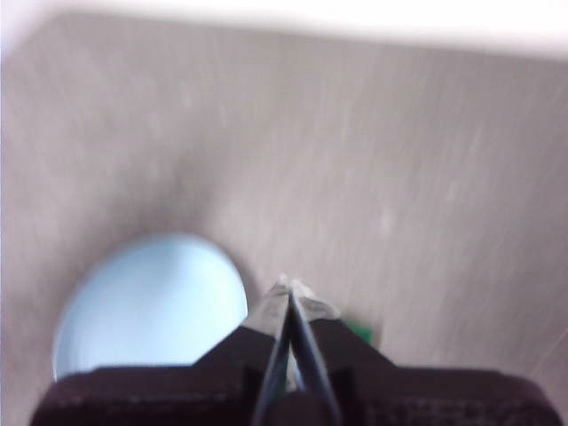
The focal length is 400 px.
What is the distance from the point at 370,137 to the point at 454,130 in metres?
0.108

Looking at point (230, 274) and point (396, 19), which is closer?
point (230, 274)

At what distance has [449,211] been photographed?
45.8cm

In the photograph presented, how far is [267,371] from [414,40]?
25.73 inches

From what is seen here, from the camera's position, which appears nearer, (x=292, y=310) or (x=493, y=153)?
(x=292, y=310)

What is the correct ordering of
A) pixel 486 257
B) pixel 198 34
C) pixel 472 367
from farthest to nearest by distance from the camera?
pixel 198 34
pixel 486 257
pixel 472 367

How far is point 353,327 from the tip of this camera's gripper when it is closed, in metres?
0.289

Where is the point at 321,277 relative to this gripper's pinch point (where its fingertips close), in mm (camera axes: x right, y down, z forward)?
(33, 46, 302)

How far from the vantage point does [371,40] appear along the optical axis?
642mm

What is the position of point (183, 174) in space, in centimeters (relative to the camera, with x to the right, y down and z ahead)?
(-14.6, -5.1, 54.4)

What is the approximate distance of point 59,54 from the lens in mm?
737

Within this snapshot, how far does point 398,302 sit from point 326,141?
0.239 m

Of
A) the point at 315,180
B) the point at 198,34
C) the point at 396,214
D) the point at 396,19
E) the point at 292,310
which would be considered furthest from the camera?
the point at 198,34

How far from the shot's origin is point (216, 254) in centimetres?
43.5

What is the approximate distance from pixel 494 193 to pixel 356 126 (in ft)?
0.640

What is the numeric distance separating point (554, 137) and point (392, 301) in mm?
299

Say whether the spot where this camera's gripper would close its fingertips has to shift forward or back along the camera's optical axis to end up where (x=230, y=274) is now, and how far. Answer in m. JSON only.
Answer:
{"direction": "forward", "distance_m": 0.289}

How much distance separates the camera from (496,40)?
0.600m

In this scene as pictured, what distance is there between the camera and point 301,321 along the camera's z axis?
0.333ft

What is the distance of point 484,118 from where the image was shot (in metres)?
0.526

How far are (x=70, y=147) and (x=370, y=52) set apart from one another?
479 millimetres

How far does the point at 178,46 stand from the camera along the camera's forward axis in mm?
704

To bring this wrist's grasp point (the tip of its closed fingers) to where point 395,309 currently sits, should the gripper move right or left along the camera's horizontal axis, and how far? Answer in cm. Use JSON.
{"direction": "right", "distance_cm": 10.5}

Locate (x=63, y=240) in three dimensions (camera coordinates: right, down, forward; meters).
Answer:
(-0.287, 0.036, 0.507)

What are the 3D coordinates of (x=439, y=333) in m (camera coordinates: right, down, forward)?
(0.143, 0.117, 0.387)

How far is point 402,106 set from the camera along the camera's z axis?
0.560m

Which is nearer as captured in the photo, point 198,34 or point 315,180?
point 315,180
